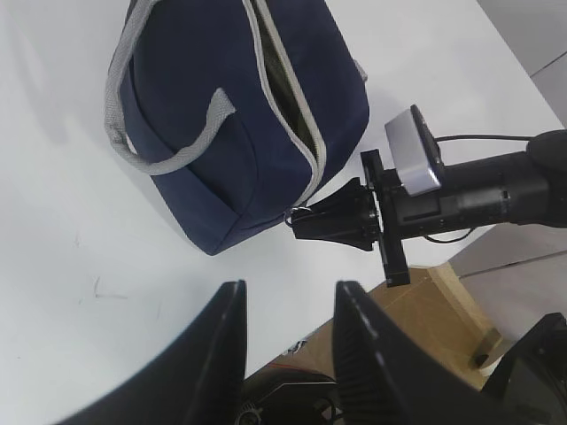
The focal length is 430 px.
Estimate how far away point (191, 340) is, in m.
0.086
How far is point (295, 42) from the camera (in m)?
0.337
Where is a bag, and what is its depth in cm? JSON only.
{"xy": [236, 96], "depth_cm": 29.0}
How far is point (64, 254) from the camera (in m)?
0.422
